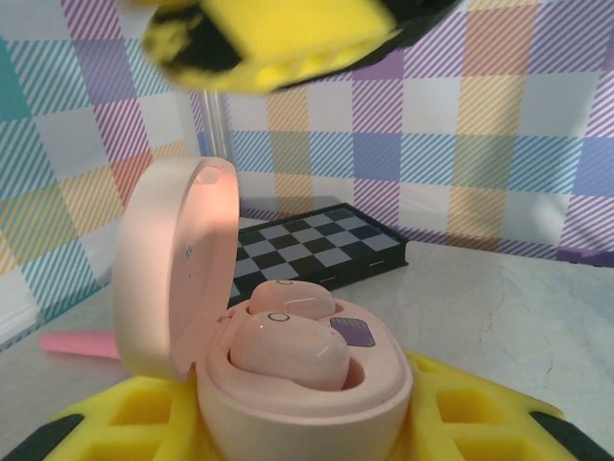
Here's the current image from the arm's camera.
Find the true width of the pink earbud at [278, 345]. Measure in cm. 1.0 cm
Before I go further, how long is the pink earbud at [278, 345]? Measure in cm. 1.9 cm
